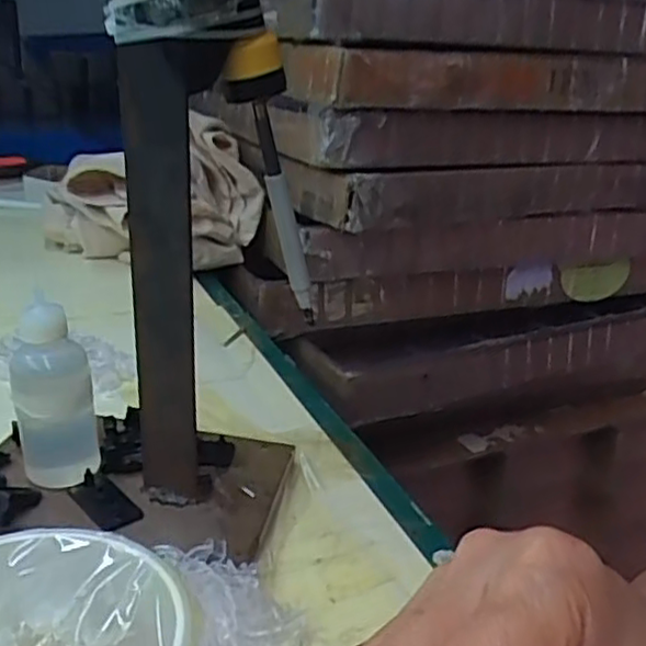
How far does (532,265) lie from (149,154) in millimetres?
558

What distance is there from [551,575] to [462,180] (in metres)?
0.54

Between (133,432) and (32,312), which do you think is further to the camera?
(133,432)

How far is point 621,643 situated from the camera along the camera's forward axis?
16.9cm

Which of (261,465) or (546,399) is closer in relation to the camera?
(261,465)

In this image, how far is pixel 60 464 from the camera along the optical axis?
0.36 m

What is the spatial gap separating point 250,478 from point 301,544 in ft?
0.16

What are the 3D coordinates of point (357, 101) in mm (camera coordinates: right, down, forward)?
(28, -185, 615)

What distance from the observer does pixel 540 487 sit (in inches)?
32.28

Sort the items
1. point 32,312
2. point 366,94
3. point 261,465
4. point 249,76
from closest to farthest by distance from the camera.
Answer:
1. point 249,76
2. point 32,312
3. point 261,465
4. point 366,94

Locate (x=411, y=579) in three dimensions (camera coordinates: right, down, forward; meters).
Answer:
(0.039, 0.112, 0.324)

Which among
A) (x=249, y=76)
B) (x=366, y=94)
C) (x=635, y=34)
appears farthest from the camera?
(x=635, y=34)

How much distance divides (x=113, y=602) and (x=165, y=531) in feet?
0.39

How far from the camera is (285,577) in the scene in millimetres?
321

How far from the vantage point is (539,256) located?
76.8cm

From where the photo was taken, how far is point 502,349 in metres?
0.71

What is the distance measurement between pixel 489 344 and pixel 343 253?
0.17 meters

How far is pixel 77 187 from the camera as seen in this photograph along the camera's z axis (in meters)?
0.67

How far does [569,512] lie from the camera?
33.78 inches

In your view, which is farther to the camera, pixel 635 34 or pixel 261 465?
pixel 635 34

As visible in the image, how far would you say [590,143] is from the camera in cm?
74.3

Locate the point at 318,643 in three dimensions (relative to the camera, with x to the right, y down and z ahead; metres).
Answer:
(-0.002, 0.125, 0.288)

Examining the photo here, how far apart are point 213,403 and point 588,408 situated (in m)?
0.54
